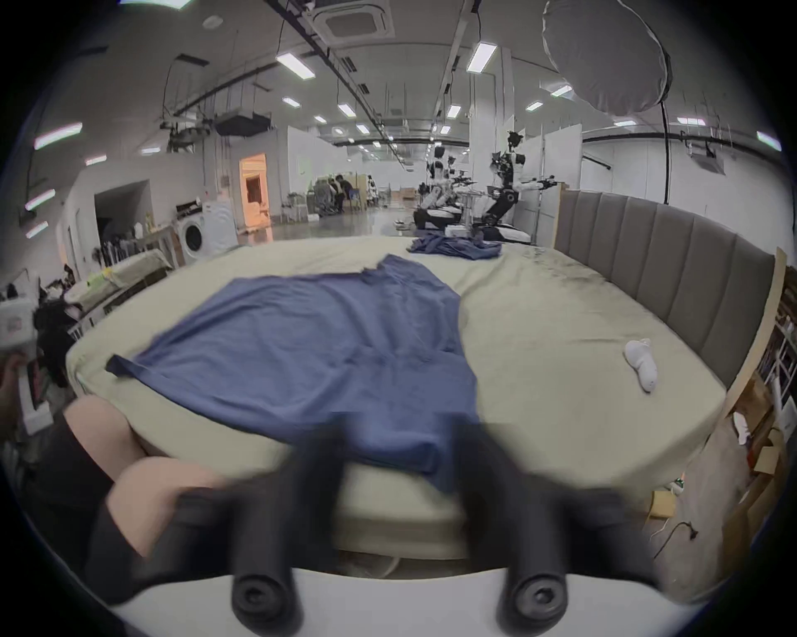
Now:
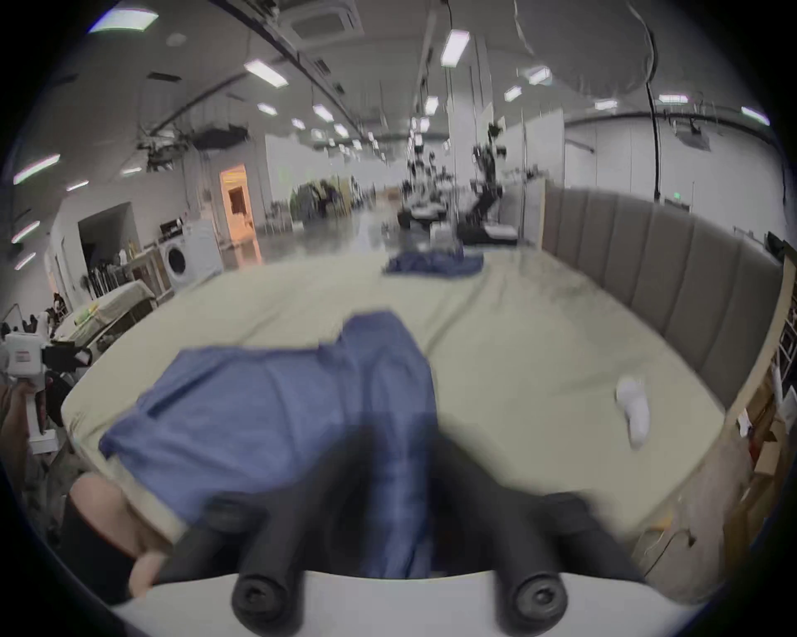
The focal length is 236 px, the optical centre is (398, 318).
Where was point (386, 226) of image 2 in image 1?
[401, 224]
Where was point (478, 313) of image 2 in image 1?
[498, 285]
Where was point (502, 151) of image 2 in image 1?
[521, 158]
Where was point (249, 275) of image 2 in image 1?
[273, 247]
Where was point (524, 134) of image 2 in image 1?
[542, 146]
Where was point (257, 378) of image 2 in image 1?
[291, 317]
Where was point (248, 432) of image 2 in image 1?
[282, 357]
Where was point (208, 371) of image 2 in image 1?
[237, 312]
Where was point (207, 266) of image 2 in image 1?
[225, 243]
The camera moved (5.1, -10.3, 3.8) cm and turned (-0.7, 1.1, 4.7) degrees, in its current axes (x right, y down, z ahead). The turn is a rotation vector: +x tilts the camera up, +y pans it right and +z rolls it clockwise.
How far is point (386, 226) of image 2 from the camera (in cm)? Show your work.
In image 1: (401, 224)
Lens distortion: small
With the camera's turn undone = (401, 224) rotated by (0.7, -1.1, -4.7) degrees = (389, 221)
Shift in y = 221 - 226 = -5 px, too small to triangulate
Depth ≈ 437.9 cm
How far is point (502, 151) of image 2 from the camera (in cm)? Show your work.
In image 1: (521, 158)
Lens distortion: too large to triangulate
Depth ≈ 184.9 cm
